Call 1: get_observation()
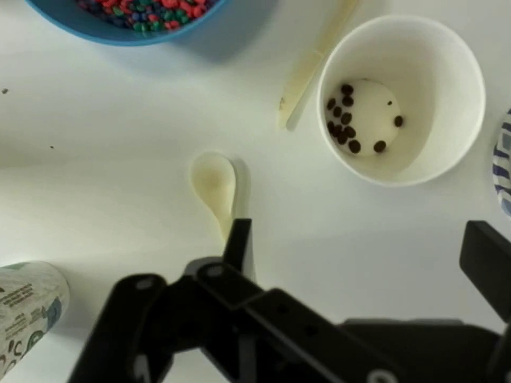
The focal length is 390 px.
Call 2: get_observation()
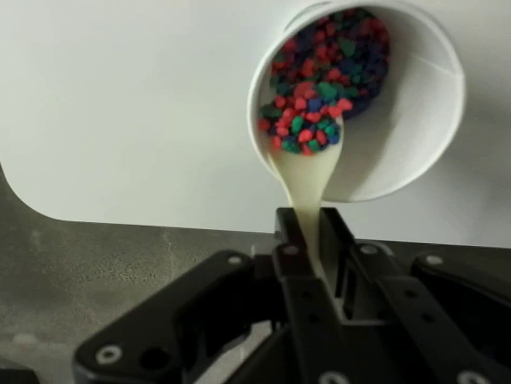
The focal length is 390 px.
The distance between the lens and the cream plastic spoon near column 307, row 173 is 17.5 cm.
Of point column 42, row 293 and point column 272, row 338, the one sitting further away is point column 42, row 293.
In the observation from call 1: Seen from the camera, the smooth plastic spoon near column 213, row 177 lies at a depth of 32.3 cm.
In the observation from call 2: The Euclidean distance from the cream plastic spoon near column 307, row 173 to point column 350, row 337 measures 9.5 cm.
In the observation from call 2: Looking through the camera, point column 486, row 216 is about 33.1 cm away.
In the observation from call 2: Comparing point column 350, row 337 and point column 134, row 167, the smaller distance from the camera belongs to point column 350, row 337.
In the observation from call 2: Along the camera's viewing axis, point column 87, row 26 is 25.4 cm out.
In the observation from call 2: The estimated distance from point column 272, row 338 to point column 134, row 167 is 25.0 cm.
